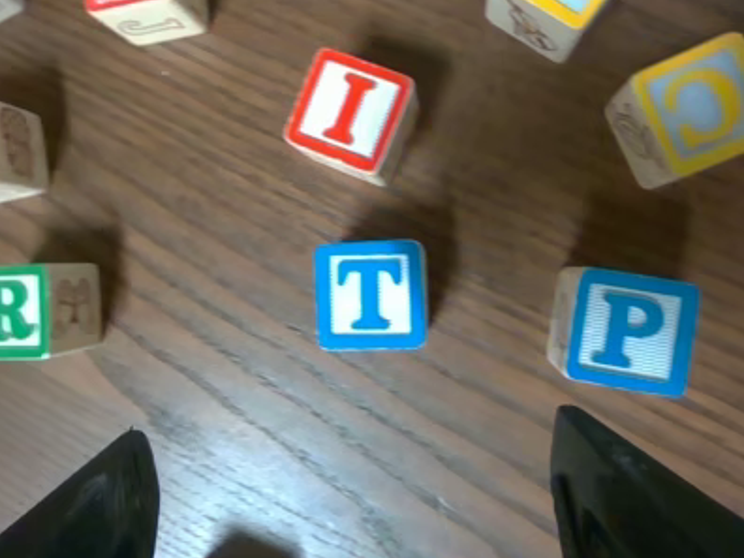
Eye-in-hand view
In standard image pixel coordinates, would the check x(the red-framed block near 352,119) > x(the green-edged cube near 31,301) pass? Yes.
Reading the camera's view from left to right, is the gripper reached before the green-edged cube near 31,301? No.
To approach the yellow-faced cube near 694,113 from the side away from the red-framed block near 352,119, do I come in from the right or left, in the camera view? Right.
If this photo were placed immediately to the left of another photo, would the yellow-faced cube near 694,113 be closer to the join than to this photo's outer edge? Yes.
